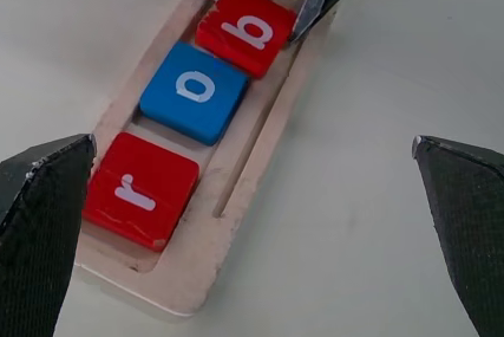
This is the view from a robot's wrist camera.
20 mm of clearance, enough for the blue block @ <194, 94>? Answer: Nope
Who is nearer to the camera, the blue block @ <194, 94> or the wooden tray @ <172, 279>? Answer: The closer one is the wooden tray.
